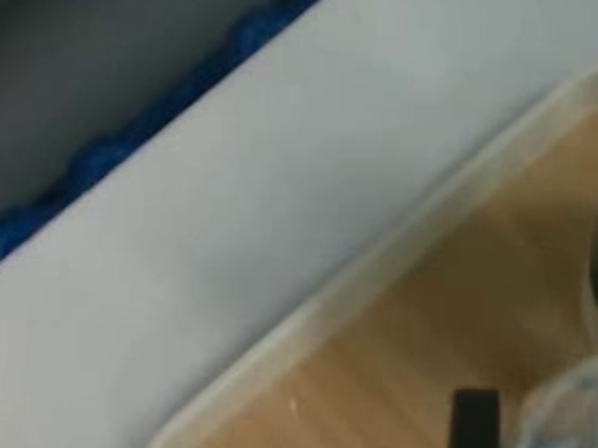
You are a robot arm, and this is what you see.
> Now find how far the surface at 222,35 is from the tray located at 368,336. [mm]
~344 mm
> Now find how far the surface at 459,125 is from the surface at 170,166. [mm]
~86 mm
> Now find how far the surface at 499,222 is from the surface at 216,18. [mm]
~329 mm
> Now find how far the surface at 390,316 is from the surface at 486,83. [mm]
~81 mm
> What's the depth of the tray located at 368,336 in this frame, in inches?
~14.2 in
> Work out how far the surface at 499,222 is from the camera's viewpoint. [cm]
~36.7 cm
